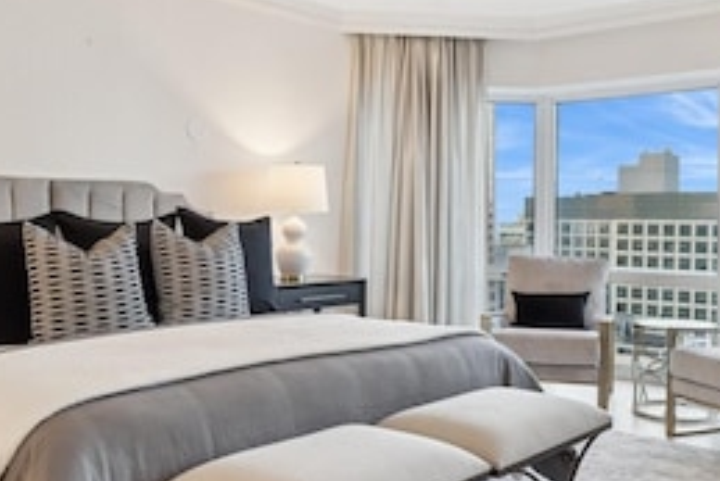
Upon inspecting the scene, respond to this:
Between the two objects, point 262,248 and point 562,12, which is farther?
point 562,12

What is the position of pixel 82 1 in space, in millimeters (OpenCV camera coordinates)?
(-1441, -1248, 4545)

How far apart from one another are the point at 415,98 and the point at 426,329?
111 inches

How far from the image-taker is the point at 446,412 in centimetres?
264

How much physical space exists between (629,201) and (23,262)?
168 inches

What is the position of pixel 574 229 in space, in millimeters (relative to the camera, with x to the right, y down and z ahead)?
(1615, -82, 6310)

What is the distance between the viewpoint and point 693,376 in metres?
4.33

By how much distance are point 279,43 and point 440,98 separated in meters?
1.19

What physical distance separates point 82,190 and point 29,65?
664 mm

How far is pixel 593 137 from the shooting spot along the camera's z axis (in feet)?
20.5

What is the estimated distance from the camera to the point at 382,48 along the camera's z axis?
236 inches

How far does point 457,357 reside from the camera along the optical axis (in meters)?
3.27

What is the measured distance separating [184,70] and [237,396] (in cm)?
301

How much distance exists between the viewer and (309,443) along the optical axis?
89.2 inches

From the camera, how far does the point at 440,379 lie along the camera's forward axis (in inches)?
124

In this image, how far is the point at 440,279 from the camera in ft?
19.5

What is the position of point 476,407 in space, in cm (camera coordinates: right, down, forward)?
(38, 53, 269)

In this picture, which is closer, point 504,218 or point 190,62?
point 190,62

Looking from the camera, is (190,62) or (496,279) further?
(496,279)

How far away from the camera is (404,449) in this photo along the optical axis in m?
2.24

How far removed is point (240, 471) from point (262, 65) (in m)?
3.82
